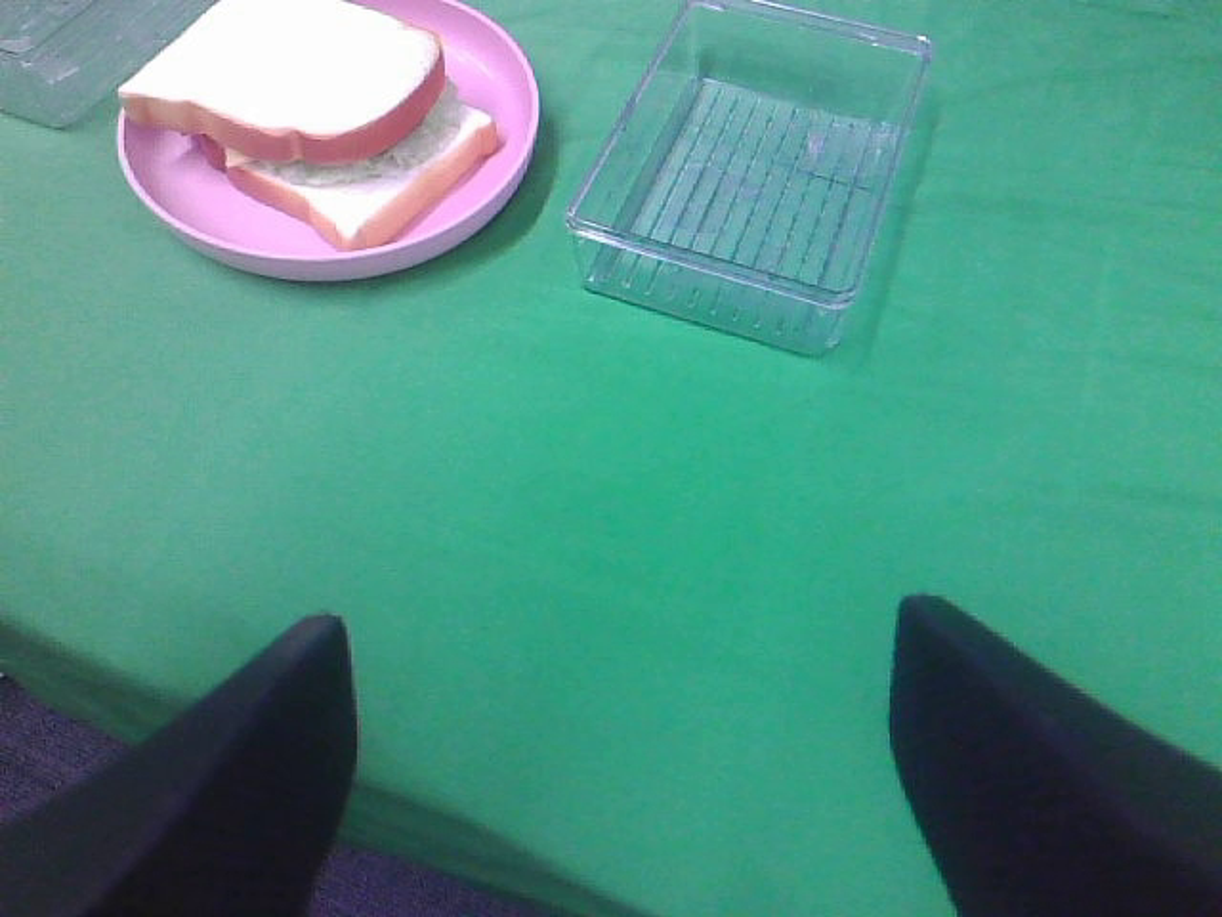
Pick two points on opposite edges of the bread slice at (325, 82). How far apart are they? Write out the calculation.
Real size ≈ 15.0 cm
Edge pixels: (126, 82), (443, 82)
Apparent size = 443 - 126 = 317 px
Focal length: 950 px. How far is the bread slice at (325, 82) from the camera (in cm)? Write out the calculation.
Distance = focal length · real size / apparent size = 950 · 15.0 / 317 = 45.0 cm
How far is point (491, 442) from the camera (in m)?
0.412
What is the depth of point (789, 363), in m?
0.438
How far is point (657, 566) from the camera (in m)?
0.381
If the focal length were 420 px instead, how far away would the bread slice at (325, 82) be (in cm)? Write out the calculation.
Distance = focal length · real size / apparent size = 420 · 15.0 / 317 = 19.9 cm
